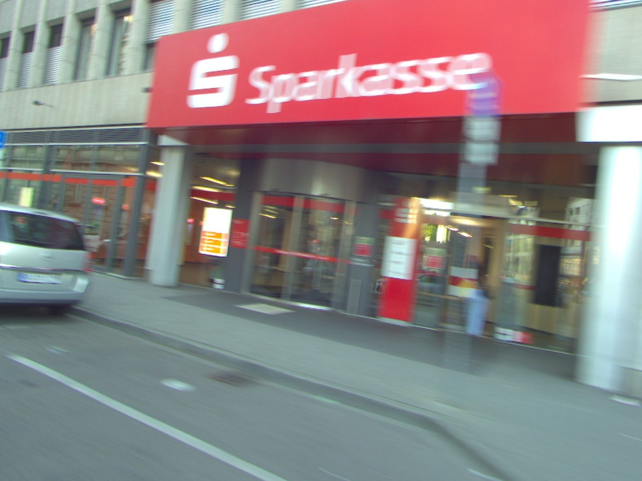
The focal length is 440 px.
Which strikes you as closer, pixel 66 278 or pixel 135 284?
pixel 66 278

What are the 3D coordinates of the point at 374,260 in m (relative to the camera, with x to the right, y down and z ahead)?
(1.25, 0.46, 10.42)

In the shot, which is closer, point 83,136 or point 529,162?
point 529,162

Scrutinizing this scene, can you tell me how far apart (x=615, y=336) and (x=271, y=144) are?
6.91 metres

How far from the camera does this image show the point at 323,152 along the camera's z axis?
1015cm

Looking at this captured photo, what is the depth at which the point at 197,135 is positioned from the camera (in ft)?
31.4

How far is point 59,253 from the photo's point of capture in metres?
6.38

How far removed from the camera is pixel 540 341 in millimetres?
10891

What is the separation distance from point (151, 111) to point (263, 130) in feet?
9.71

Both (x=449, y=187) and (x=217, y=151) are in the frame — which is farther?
(x=217, y=151)

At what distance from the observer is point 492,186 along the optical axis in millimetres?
10528

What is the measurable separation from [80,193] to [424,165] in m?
11.5

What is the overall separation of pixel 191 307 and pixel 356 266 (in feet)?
12.8

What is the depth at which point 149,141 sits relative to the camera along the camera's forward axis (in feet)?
38.1

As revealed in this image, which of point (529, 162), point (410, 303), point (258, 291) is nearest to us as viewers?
point (529, 162)

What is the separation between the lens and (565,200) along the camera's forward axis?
11.0 metres

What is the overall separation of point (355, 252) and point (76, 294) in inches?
235

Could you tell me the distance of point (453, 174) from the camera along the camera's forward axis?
32.6 feet

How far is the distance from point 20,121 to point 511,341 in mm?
16091

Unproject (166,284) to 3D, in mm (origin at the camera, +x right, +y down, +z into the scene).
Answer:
(-3847, 1046, 11004)

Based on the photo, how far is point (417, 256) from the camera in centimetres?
981

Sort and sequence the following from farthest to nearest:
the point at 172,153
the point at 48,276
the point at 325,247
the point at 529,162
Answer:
the point at 172,153 → the point at 325,247 → the point at 529,162 → the point at 48,276

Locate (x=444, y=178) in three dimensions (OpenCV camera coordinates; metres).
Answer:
(2.87, -1.38, 10.35)
